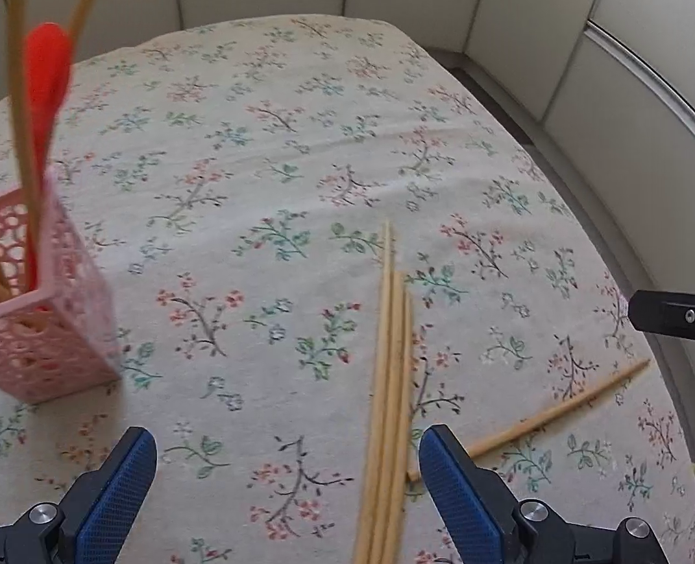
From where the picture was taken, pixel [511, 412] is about 22.7 centimetres away.
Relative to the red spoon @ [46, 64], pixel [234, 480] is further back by 7.1 centimetres.
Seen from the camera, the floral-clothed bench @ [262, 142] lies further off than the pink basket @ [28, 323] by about 20.7 centimetres.
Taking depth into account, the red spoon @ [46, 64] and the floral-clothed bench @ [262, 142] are 22.5 centimetres apart.
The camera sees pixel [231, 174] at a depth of 30.4 centimetres.
